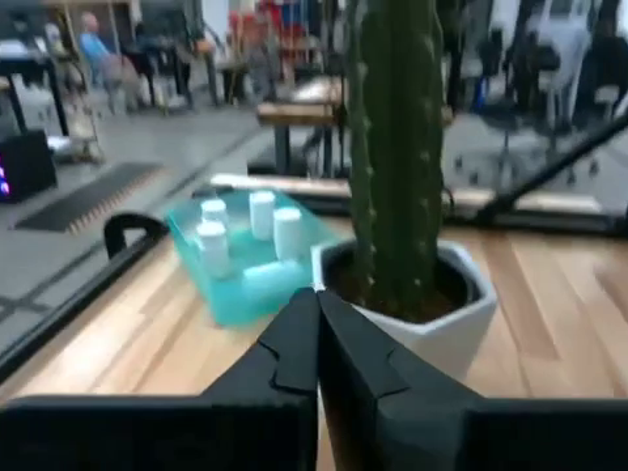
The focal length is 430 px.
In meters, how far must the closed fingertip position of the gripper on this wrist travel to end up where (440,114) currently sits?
0.203

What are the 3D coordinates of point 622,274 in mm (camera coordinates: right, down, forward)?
(418, 53, 605)

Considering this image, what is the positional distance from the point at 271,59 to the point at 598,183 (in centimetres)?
419.1

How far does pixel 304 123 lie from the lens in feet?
6.003

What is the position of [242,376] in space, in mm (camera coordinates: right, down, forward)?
(-11, 21, 62)

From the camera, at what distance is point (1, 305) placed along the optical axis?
1.973 m

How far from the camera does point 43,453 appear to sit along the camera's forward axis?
3.3 centimetres

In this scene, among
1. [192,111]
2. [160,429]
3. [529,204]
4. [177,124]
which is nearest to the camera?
[160,429]

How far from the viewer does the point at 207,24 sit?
222.21 inches

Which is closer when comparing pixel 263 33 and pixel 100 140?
pixel 100 140

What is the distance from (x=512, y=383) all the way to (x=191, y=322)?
352 mm

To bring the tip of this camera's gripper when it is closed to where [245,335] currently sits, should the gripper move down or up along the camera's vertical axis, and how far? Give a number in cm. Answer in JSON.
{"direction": "down", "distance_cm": 9.5}

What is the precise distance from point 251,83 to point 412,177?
20.458ft

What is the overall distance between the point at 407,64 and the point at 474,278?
0.561 ft

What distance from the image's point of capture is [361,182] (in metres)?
0.298

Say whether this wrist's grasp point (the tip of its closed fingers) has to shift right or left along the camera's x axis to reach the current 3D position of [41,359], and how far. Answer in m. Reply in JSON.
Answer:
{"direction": "left", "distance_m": 0.301}

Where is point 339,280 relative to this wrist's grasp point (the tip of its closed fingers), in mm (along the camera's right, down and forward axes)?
(19, 18, 248)

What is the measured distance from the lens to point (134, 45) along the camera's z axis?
5.466 meters

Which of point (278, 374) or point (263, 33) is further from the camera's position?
point (263, 33)

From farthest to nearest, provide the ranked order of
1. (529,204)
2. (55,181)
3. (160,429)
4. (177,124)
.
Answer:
(177,124), (55,181), (529,204), (160,429)

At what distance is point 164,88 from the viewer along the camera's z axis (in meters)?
5.859

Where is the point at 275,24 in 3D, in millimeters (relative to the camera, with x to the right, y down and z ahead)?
(-523, -2817, 5629)

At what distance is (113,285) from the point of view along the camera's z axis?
0.572m

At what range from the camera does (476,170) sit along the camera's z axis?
151.21 inches

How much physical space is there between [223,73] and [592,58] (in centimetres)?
436.4

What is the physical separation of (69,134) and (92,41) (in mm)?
1364

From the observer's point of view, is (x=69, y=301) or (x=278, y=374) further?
(x=69, y=301)
